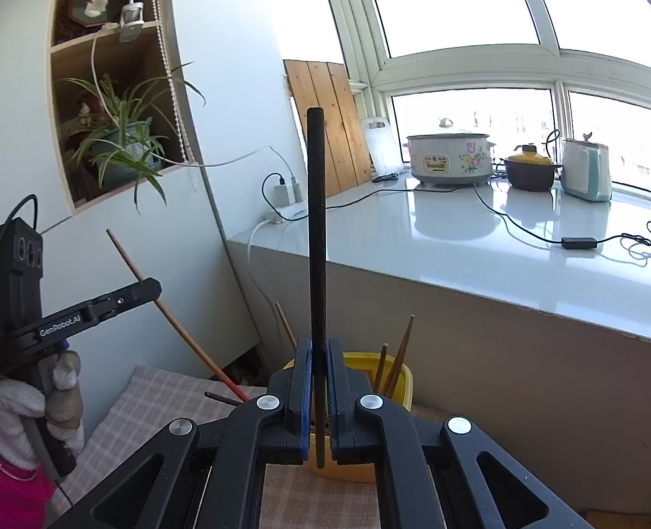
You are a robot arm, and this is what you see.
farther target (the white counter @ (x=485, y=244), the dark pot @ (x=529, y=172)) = dark pot
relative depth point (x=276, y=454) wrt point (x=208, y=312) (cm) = -59.0
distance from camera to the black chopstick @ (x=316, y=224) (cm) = 9.1
